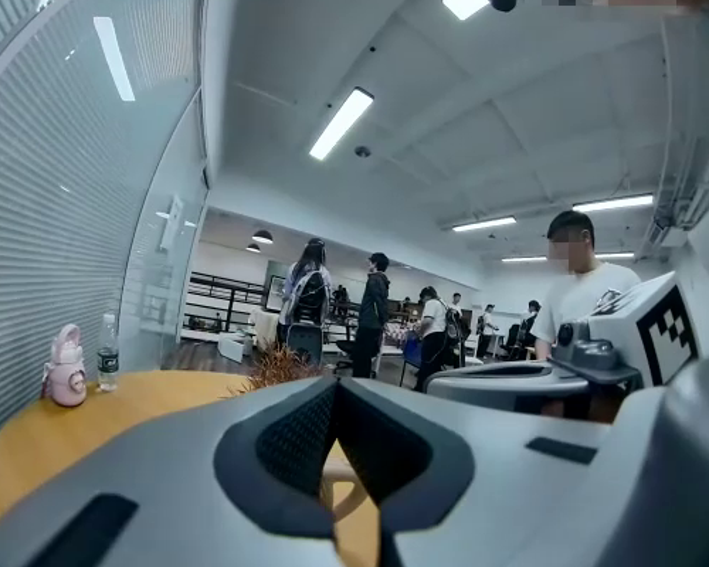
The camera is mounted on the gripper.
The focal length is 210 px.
Q1. How far does the camera sit from point column 471, row 162? Tell me briefly.
A1. Roughly 10.3 feet from the viewpoint.

Q2. Range to point column 366, row 90? Tell me briefly.
A2. 7.0 feet or so.

Q3. In this image, which is closer: point column 263, row 135 or point column 494, row 204? Tell me briefly.
A3. The closer one is point column 263, row 135.

Q4. Point column 516, row 226 or point column 162, row 176: which one is farther away from the camera? Tell me briefly.
A4. Point column 516, row 226, I'd say.

Q5. Estimate the distance that separates point column 216, row 142 and point column 263, row 135. Tell me briefly.
A5. Close to 4.1 feet.

Q6. Is point column 216, row 142 less than 10 feet from the camera?
A6. Yes

Q7. How far from point column 516, row 226 is point column 471, row 162? Tell me briefly.
A7. It's about 7.7 feet.

